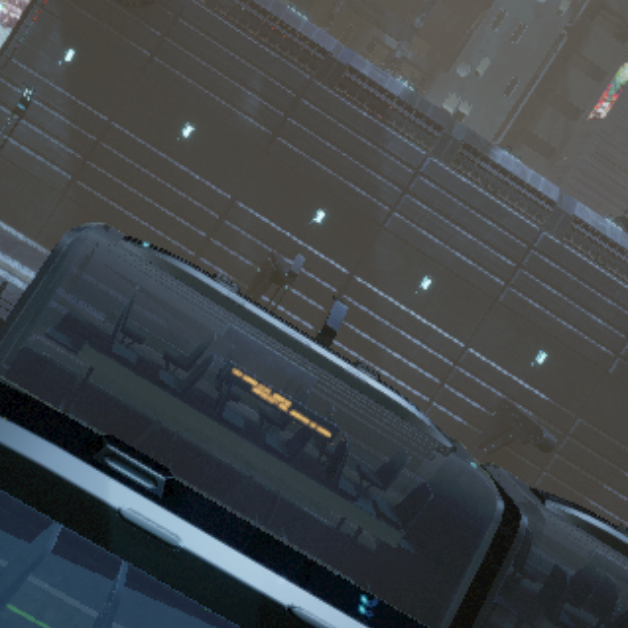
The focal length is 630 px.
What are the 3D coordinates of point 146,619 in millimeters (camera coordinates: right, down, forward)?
(-2515, 4341, 10026)

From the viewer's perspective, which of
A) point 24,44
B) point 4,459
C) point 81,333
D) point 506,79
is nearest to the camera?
point 4,459

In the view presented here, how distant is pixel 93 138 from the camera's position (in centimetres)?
2425

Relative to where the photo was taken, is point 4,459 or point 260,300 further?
point 260,300

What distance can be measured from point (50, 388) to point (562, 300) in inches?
919

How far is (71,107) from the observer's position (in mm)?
23800

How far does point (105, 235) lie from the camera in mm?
25459

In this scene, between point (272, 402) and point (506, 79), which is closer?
point (272, 402)

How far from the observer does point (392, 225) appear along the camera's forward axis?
26.9m

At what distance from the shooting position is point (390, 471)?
1204 centimetres

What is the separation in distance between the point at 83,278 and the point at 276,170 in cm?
906

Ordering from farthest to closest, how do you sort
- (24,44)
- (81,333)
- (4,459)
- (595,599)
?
(24,44)
(595,599)
(81,333)
(4,459)

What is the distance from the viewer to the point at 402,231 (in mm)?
27079

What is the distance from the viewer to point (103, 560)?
9.64 metres

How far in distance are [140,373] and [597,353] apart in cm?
2428

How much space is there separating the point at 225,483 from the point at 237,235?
15174mm

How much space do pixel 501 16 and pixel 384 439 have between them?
26.8 m

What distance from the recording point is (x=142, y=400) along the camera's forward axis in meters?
11.7

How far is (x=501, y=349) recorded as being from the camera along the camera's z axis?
29.2m

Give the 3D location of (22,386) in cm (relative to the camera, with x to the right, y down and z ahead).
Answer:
(-532, 126, 1142)

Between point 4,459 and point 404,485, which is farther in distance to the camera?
point 404,485

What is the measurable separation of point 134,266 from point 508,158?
17.0 m

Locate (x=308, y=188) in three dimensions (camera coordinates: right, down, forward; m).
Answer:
(-0.31, -5.45, 26.25)
